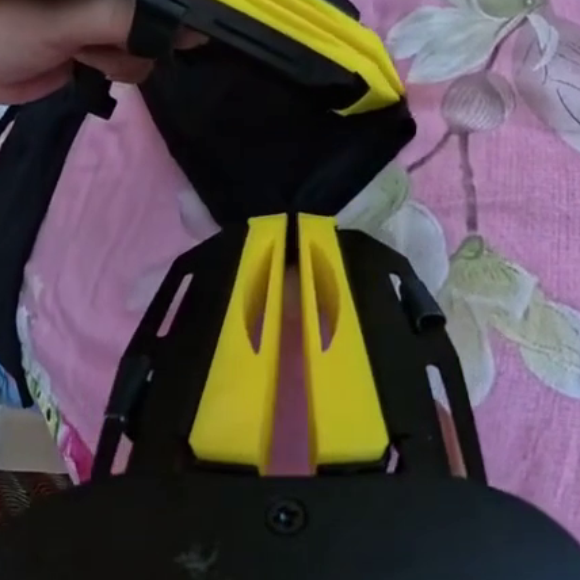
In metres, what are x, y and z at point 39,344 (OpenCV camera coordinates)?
(-0.202, 0.052, 0.273)

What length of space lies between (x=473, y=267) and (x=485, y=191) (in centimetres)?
2.9

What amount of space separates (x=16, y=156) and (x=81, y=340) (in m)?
0.386

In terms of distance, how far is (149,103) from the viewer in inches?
10.23

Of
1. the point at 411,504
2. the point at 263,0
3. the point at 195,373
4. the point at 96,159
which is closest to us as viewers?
the point at 411,504

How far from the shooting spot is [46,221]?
1.072 ft

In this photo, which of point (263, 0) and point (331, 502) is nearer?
point (331, 502)

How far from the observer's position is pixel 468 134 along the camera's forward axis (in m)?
0.131

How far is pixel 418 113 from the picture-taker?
0.146 m

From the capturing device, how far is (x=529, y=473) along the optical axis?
3.68 inches

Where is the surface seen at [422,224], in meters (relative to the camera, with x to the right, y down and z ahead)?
(0.049, -0.023, 0.133)

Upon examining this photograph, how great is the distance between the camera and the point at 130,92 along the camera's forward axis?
0.301 meters

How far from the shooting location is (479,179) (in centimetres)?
12.5

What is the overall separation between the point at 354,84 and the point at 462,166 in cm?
5.2

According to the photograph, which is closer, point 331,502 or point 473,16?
point 331,502

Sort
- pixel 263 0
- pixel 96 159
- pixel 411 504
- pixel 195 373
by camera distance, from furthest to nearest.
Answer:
pixel 96 159, pixel 263 0, pixel 195 373, pixel 411 504

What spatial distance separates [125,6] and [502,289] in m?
0.147

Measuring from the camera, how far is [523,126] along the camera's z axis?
0.120 metres

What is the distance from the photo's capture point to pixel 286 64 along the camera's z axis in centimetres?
10.5

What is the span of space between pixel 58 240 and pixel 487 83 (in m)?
0.332

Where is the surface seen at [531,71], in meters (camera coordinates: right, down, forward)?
(0.102, -0.086, 0.120)

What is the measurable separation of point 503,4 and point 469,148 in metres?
0.088

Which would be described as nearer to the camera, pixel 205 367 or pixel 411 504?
pixel 411 504
